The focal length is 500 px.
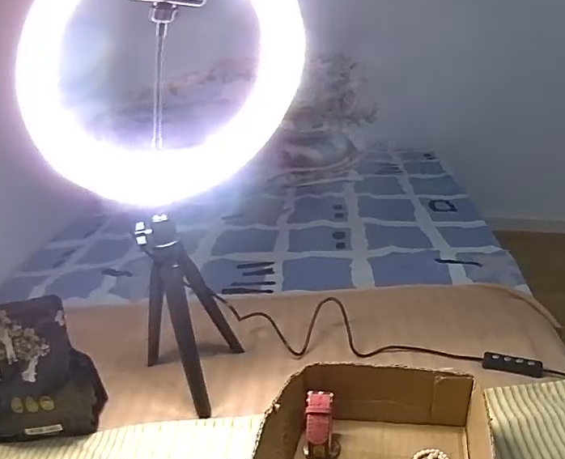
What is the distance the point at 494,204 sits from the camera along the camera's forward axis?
5.707ft

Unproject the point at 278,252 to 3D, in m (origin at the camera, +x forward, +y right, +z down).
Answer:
(0.881, -0.008, 0.041)

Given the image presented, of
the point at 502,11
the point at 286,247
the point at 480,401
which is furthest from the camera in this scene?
the point at 502,11

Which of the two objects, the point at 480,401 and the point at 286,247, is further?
the point at 286,247

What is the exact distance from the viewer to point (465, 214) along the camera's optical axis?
102.0cm

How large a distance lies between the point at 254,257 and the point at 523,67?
1.263 meters

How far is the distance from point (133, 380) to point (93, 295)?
27.9 cm

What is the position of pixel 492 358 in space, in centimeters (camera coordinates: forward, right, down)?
(50.1, 23.0, 13.9)

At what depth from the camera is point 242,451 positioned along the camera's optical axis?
420 millimetres

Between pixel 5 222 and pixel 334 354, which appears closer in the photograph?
pixel 334 354

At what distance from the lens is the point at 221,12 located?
0.403 m

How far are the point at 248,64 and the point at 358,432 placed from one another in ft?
1.122

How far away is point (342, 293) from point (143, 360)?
28.8cm

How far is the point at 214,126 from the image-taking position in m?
0.442

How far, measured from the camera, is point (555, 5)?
4.730 ft

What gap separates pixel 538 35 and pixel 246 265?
135.7cm

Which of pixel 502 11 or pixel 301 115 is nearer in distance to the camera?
pixel 301 115

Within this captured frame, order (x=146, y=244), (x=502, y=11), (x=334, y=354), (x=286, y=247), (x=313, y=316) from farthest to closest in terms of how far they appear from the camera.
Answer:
(x=502, y=11)
(x=286, y=247)
(x=313, y=316)
(x=334, y=354)
(x=146, y=244)

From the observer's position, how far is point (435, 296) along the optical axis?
2.170 ft

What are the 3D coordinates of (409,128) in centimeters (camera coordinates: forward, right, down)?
(168.7, 42.4, -36.3)

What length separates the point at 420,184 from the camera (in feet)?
4.091

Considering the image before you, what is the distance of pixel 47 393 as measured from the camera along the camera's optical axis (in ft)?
1.441

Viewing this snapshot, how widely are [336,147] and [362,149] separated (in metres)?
0.064
